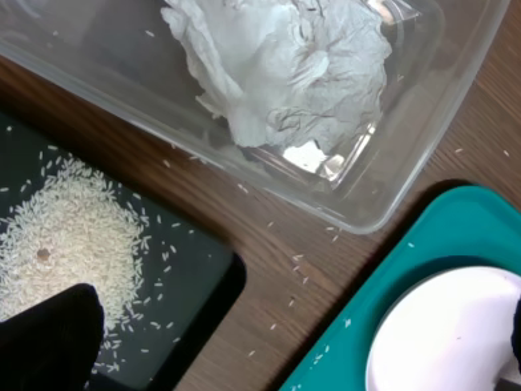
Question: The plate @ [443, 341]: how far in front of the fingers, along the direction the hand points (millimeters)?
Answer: 211

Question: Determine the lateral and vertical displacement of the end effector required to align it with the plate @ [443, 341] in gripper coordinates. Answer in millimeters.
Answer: 123 right, 257 down

